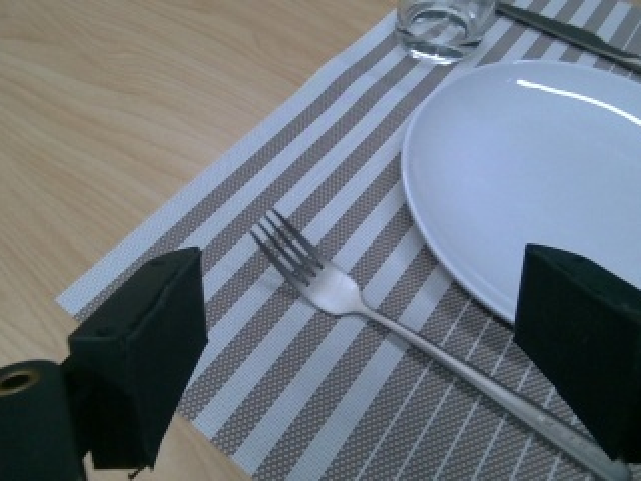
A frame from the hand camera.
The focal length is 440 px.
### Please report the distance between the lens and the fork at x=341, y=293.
about 21.7 cm

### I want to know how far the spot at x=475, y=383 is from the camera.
about 19.5 cm

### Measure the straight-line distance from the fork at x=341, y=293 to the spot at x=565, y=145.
about 17.5 cm

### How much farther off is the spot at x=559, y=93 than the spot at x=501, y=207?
about 3.8 cm

